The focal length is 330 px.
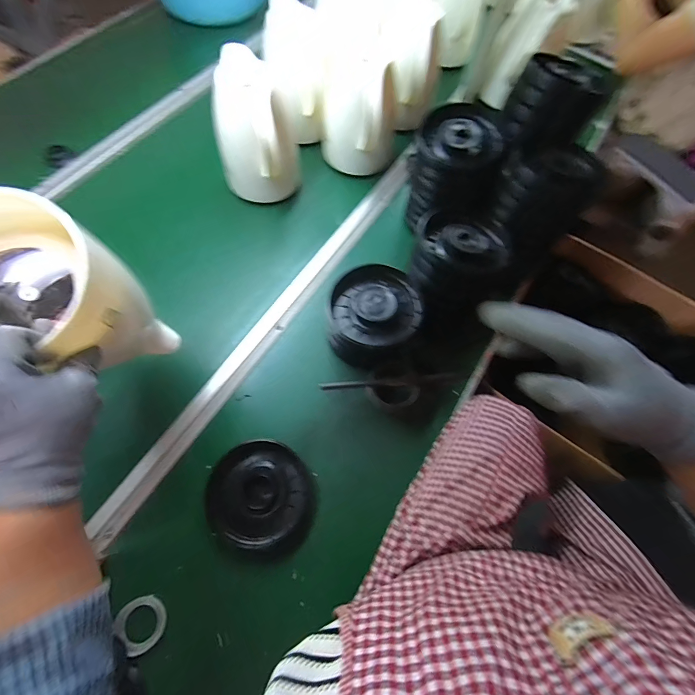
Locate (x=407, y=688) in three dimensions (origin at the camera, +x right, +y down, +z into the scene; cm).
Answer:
(3.6, 20.7, 20.2)

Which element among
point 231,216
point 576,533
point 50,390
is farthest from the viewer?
point 231,216

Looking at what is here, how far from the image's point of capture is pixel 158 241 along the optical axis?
0.600 metres

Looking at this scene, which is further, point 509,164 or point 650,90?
point 650,90

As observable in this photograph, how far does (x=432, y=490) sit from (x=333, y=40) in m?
0.851

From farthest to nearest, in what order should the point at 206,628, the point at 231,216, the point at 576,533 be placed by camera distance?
1. the point at 231,216
2. the point at 576,533
3. the point at 206,628

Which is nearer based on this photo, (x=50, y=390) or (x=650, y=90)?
(x=50, y=390)

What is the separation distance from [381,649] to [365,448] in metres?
0.364

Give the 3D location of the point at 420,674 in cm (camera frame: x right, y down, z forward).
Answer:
(4.6, 20.4, 20.8)

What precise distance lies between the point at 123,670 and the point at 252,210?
0.712 metres

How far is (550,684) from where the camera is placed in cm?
19.8

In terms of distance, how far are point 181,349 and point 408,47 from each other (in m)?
0.718

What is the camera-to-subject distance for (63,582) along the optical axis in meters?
0.233

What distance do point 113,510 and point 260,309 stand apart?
0.388m

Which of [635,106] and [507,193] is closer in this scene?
[507,193]

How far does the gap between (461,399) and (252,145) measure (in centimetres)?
55.1

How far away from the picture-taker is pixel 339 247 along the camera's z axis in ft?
2.137

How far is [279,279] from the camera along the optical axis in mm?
665

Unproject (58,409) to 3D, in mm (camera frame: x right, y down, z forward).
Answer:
(-223, 47, 256)

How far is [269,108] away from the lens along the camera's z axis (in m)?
0.521

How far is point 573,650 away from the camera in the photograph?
20.2 cm

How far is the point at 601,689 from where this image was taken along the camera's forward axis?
0.570ft

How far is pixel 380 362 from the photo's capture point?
0.533 metres
